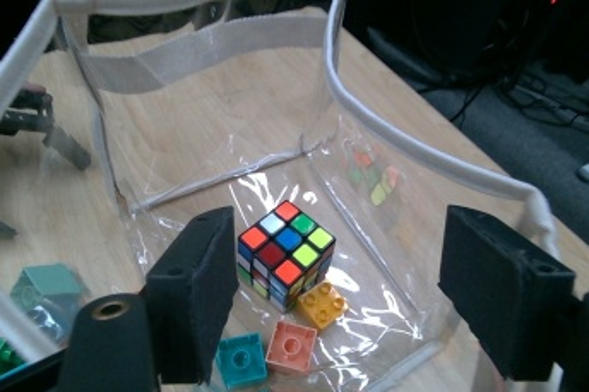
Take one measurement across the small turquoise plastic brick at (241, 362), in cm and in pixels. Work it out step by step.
Physical size ≈ 3.2 cm
Edge pixels: (236, 338), (246, 385)
Size in the image = √((246 − 236)² + (385 − 338)²) = 48 px
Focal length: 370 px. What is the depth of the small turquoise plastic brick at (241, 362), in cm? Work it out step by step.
Distance from the camera = focal length × physical size ÷ size in the image = 370 × 3.2 ÷ 48 = 24.7 cm
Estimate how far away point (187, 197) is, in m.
0.363
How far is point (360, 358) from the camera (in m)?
0.295
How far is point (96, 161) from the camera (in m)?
0.376
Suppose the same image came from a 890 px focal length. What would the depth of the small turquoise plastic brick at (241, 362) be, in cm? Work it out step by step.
Distance from the camera = focal length × physical size ÷ size in the image = 890 × 3.2 ÷ 48 = 59.3 cm
